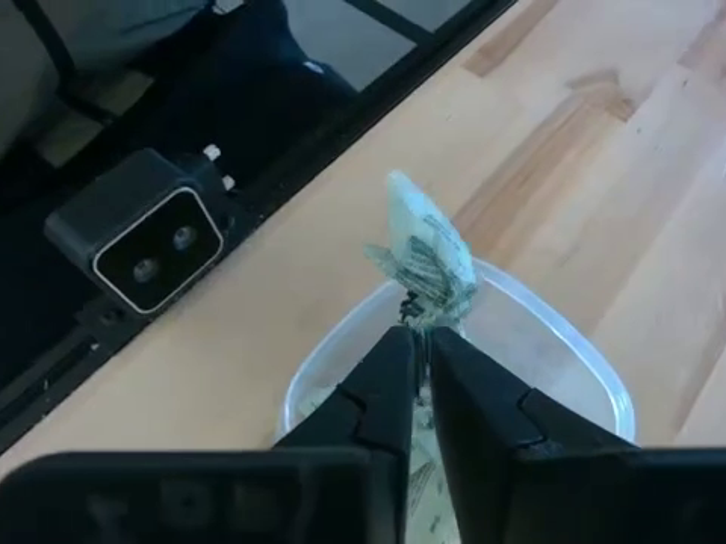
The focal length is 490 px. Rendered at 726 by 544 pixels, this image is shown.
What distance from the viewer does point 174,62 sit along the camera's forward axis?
1.580ft

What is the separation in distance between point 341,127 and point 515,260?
0.11 m

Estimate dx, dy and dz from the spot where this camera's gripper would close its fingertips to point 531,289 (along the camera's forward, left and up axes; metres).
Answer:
(0.104, -0.058, 0.011)

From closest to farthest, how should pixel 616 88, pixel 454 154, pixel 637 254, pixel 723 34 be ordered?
1. pixel 637 254
2. pixel 454 154
3. pixel 616 88
4. pixel 723 34

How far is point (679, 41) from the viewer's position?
0.28 m

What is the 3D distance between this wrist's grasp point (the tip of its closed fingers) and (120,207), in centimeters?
12.0

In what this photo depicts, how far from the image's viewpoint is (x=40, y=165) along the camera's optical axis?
431 millimetres

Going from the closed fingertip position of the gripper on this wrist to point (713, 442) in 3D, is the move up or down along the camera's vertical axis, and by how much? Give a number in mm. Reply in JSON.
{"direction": "down", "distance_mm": 47}

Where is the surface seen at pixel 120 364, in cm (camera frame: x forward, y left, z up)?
(19.9, 9.6, -3.7)

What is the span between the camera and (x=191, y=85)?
0.47 meters

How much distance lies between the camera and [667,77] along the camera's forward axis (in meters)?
0.27

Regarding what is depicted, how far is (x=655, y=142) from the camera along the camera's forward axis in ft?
0.82

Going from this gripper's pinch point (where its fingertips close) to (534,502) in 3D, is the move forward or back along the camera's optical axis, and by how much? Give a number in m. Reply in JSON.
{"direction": "back", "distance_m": 0.056}

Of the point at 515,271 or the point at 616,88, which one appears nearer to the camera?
the point at 515,271

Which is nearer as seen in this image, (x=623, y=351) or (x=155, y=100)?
(x=623, y=351)

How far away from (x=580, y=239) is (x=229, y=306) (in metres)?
0.16

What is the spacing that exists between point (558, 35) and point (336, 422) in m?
0.30

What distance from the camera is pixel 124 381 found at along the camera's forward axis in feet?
0.64

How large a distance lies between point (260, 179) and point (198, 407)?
0.348 ft

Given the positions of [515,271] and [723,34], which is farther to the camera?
[723,34]

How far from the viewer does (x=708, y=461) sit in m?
0.04

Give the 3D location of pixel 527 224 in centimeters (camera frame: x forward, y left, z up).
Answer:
(22.7, -7.7, 2.2)

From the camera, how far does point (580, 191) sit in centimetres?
23.5

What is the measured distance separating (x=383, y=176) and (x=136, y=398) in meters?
0.14

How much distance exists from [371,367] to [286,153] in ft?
0.59

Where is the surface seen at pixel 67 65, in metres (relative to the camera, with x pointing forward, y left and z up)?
(0.422, 0.248, 0.173)

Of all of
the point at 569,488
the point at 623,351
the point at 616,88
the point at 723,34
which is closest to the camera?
the point at 569,488
